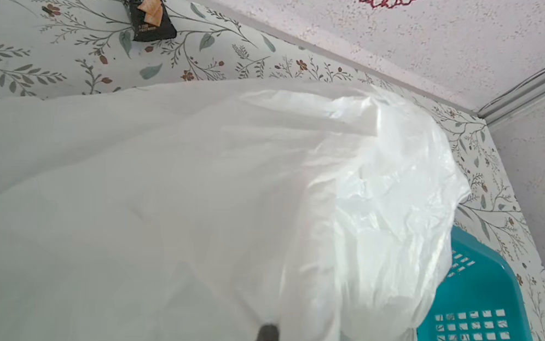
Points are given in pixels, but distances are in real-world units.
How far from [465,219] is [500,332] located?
22.2 cm

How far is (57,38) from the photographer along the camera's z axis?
357 mm

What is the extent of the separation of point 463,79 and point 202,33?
0.564 m

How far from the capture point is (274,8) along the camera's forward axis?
543mm

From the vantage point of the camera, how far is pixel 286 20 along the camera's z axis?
565 mm

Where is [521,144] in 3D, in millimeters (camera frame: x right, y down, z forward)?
(560, -57, 796)

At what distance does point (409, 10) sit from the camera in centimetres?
57.0

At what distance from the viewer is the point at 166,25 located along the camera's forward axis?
0.407 m

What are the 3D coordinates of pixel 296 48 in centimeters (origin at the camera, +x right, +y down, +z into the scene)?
(3.6, -17.5, 54.5)

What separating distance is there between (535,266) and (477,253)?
1.254 feet

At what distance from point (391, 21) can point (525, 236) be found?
0.458 metres

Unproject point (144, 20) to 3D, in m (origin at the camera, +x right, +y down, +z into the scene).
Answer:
(-0.138, -0.152, 0.388)

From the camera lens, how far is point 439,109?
707mm

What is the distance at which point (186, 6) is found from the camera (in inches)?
18.10

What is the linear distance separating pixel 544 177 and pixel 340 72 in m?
0.516

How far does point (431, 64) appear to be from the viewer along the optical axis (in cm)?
69.0

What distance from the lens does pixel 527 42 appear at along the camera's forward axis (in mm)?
652
